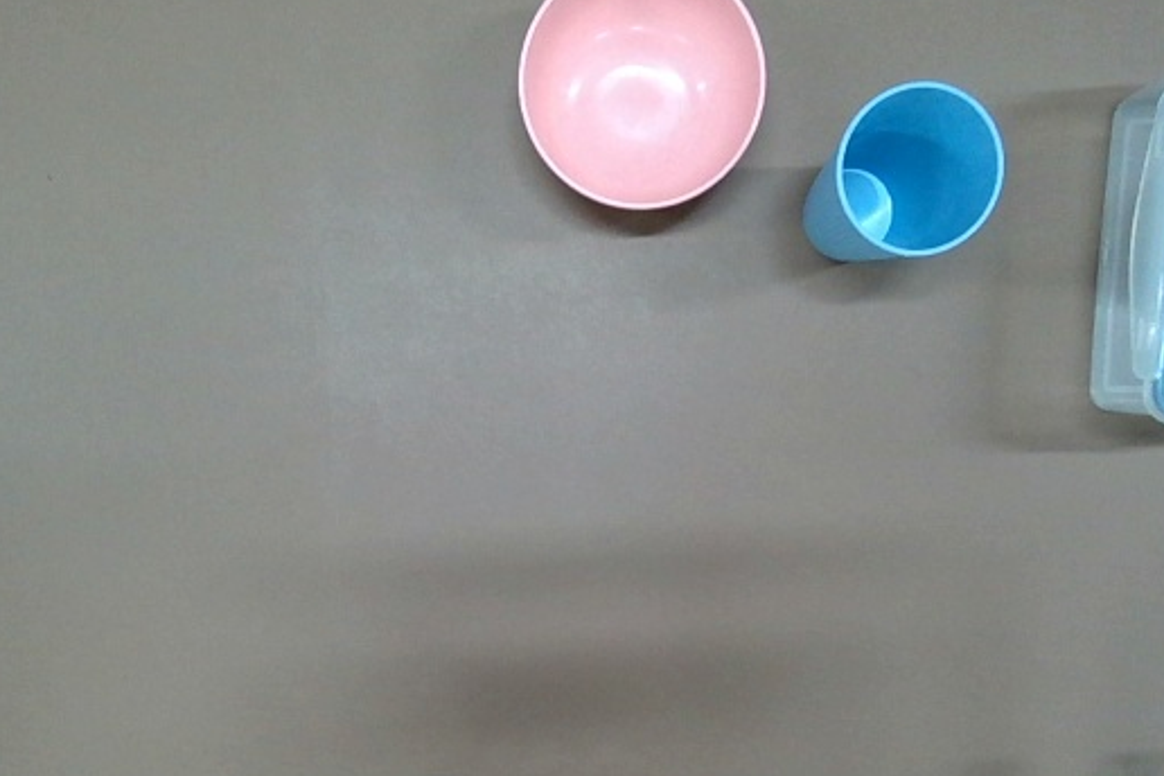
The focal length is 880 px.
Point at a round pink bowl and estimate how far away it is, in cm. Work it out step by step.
Pixel: (641, 62)
Edges: (519, 90), (763, 90)
Span in pixels = 763 - 519 = 244 px
True span ≈ 13.5 cm
Depth = focal length × true span / span in pixels = 880 × 13.5 / 244 = 48.7 cm
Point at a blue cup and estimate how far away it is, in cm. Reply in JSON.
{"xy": [907, 186], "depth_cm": 50.6}
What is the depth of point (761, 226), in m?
0.538
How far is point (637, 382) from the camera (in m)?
0.550
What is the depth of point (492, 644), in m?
0.571
